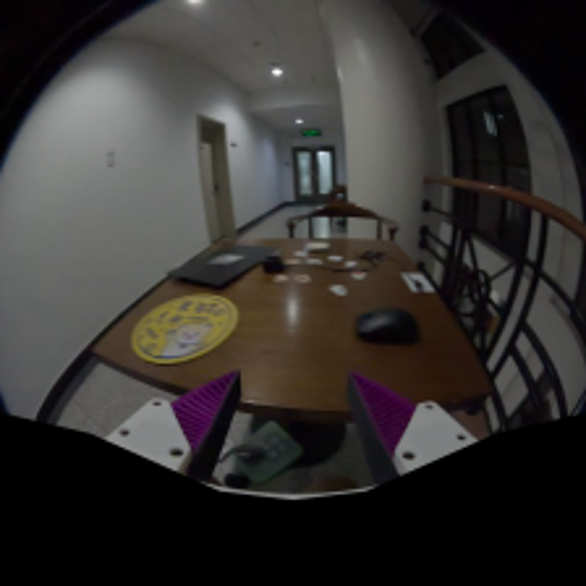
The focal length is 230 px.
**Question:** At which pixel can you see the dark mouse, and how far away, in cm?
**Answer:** <385, 325>, 32.8 centimeters

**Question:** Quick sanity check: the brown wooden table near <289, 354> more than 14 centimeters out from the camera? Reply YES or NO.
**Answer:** YES

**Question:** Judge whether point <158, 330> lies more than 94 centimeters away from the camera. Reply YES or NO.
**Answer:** NO

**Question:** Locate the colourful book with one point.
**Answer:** not in view

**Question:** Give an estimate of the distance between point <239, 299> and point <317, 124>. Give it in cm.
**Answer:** 660.7 centimeters

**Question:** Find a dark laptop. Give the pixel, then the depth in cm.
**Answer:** <218, 268>, 62.1 centimeters

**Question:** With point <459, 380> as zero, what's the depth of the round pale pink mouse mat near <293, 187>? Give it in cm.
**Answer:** no round pale pink mouse mat in this image

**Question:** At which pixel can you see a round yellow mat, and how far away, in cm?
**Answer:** <187, 325>, 39.8 centimeters

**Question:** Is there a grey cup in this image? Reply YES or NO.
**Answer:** NO

